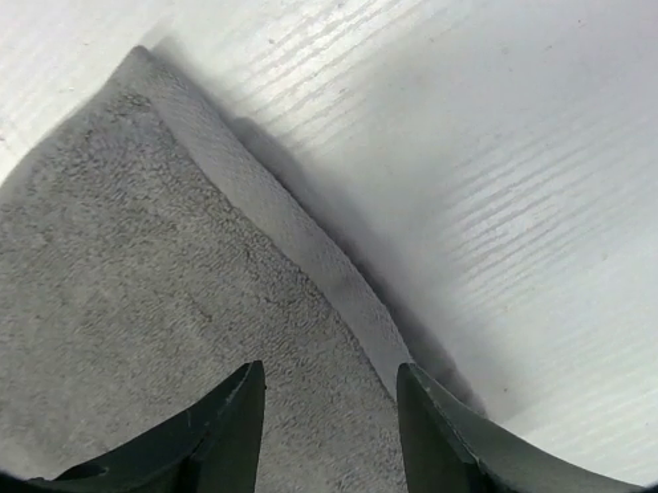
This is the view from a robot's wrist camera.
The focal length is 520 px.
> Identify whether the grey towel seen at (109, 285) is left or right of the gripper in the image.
left
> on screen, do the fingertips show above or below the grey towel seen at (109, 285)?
below
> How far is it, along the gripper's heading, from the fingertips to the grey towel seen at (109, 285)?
~4.7cm
